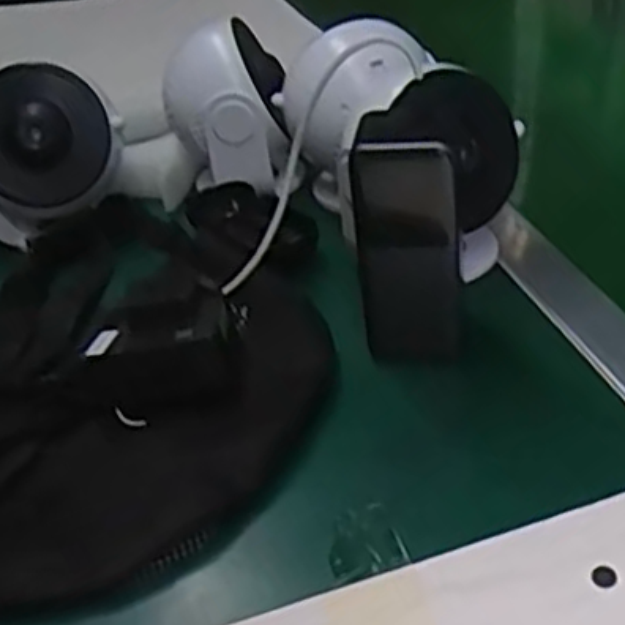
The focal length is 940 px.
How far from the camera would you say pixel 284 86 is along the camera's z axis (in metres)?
0.68

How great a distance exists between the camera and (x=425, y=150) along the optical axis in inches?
18.24

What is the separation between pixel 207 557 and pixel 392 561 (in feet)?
0.28

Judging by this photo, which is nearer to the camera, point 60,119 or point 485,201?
point 485,201

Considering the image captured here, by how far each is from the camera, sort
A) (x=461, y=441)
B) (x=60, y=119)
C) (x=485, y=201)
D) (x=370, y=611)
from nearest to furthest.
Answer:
(x=370, y=611), (x=461, y=441), (x=485, y=201), (x=60, y=119)

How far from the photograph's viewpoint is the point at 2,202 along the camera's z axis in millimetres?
707

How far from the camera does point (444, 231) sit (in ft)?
1.59

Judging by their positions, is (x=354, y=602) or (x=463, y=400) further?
(x=463, y=400)

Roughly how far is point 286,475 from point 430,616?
0.11 m

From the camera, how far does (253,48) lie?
27.55 inches

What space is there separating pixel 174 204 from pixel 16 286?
18.0cm

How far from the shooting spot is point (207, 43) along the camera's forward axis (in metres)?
0.67

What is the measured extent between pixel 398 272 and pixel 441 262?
2.3 centimetres

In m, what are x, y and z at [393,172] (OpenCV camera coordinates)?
(0.041, -0.070, 0.474)

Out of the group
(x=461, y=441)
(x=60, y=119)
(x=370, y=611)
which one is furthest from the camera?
(x=60, y=119)

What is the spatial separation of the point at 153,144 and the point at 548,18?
979 millimetres

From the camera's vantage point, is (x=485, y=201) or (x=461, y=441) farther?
(x=485, y=201)

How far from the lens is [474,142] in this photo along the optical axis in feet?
1.84

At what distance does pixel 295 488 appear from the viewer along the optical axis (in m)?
0.45

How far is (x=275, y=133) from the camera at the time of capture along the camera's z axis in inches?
26.39

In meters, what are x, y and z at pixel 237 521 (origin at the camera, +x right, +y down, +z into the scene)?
(-0.035, 0.099, 0.437)

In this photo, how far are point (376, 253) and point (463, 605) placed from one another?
0.19 meters

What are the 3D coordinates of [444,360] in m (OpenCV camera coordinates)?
(0.075, 0.027, 0.529)
